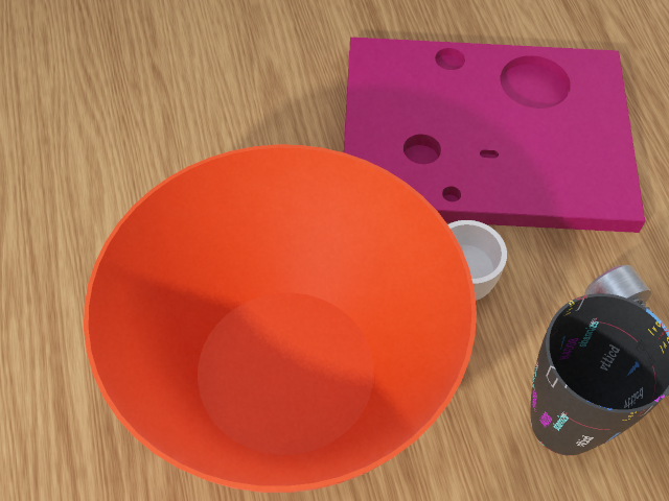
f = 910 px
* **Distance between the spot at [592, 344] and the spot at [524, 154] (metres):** 0.145
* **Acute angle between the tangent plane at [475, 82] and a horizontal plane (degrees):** 0
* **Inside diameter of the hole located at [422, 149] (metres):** 0.023
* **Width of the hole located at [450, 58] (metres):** 0.019
